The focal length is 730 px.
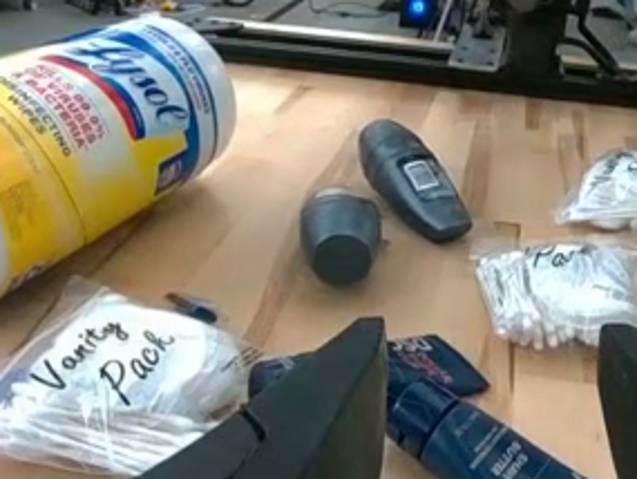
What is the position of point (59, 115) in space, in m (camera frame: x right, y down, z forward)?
(-0.123, -0.060, 0.369)

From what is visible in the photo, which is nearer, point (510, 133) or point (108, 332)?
point (108, 332)

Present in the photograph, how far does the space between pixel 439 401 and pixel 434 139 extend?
0.318 m

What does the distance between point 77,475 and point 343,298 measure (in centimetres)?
16.1

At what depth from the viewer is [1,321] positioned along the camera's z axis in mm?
379

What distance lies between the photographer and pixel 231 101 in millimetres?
473

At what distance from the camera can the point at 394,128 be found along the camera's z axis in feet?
1.666

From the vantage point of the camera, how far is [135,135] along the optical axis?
405 millimetres

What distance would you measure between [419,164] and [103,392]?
10.25 inches

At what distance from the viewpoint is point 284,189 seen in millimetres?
497

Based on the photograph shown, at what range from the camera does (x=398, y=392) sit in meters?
0.302

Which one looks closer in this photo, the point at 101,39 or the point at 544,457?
the point at 544,457

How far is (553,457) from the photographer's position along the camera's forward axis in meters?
0.268

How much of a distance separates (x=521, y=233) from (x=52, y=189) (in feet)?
0.884

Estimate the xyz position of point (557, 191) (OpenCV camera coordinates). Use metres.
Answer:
(0.170, -0.034, 0.495)

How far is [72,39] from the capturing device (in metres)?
0.424

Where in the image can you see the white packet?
(92,377)

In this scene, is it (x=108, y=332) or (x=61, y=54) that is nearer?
(x=108, y=332)
